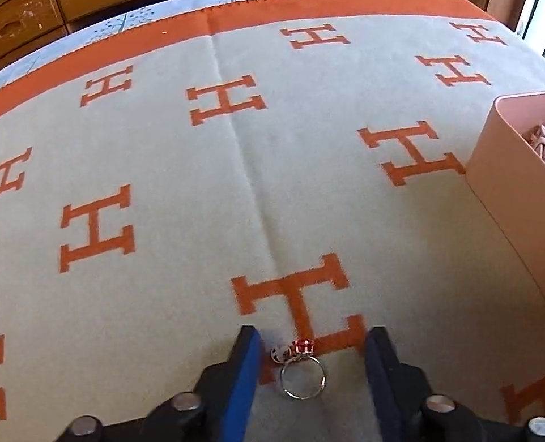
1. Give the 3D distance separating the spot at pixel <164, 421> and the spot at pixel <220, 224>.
approximately 10.1 centimeters
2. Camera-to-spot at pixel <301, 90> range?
approximately 21.4 centimeters
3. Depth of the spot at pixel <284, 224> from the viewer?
approximately 15.6 centimeters
